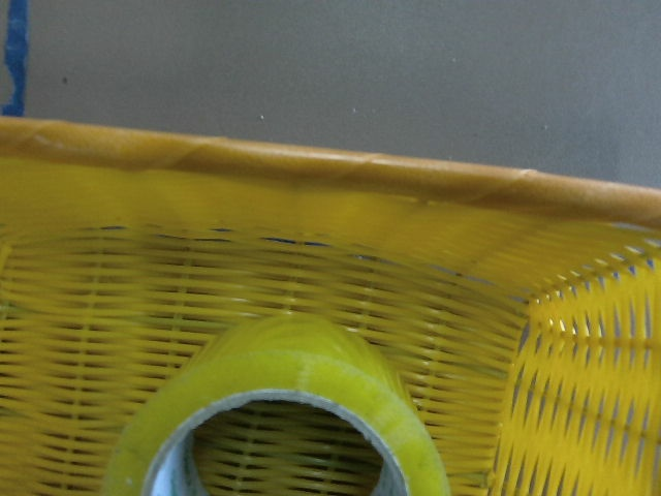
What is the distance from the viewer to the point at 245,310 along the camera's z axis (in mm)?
191

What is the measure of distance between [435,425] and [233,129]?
14.8cm

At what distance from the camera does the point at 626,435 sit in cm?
15.5

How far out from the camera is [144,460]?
0.14 metres

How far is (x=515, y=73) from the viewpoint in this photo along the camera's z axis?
7.87 inches

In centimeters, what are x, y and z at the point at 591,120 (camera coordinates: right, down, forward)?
(10.9, -5.3, 20.1)

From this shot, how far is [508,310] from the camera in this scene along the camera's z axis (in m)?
0.19

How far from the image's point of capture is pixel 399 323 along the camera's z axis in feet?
0.63

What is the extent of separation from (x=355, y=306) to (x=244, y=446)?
0.07 meters

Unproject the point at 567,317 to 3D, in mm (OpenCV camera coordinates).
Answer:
(88, 27, 179)

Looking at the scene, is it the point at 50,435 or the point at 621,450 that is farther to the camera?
the point at 50,435

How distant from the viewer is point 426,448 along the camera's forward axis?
146 mm

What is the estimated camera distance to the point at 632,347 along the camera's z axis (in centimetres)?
15.7

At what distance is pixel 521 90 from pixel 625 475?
0.485ft

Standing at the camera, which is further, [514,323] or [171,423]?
[514,323]

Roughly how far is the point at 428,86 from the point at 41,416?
20.9 centimetres

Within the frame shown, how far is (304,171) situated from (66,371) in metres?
0.14

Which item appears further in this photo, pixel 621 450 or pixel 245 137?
pixel 245 137

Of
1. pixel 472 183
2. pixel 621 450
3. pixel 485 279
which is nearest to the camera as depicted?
pixel 472 183

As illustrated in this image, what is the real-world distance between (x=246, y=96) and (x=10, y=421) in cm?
16.4

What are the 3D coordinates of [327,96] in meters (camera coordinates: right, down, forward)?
(-0.002, -0.063, 0.199)

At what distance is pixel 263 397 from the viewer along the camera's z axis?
0.471 feet

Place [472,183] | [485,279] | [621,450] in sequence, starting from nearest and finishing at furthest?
[472,183], [621,450], [485,279]
